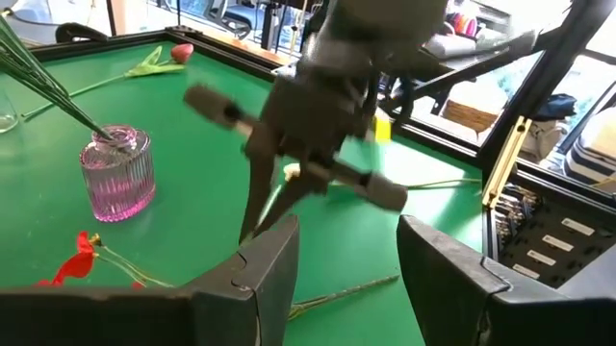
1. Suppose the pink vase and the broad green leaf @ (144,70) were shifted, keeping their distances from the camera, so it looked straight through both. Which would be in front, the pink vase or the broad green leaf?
The pink vase.
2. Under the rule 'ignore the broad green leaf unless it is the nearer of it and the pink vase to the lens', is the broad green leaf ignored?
Yes.
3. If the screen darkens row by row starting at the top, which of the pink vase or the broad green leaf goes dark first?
The broad green leaf.
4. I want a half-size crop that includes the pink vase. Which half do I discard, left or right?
Right.
